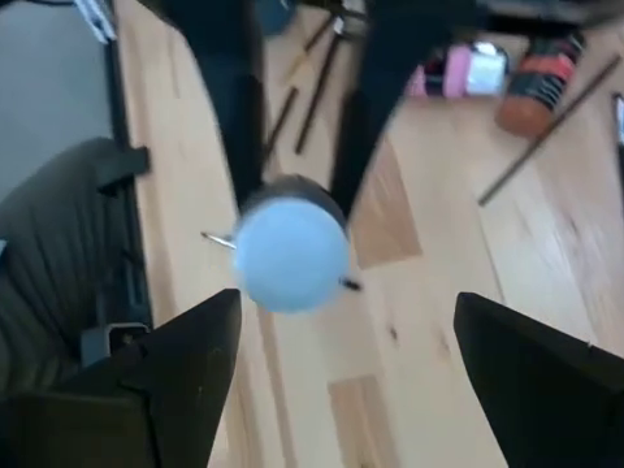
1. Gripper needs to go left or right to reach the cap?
Left for the cap.
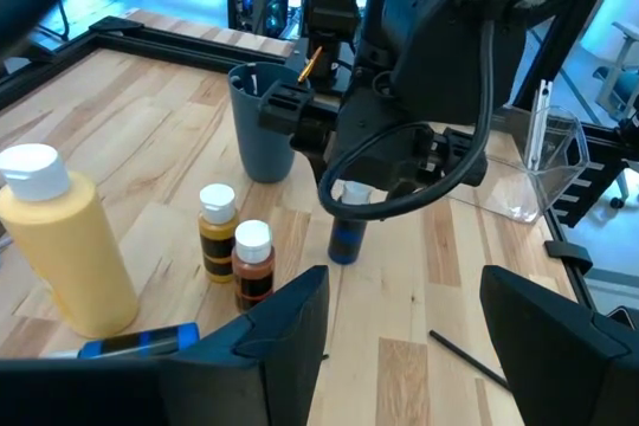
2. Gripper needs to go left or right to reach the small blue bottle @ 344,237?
Left for the small blue bottle @ 344,237.
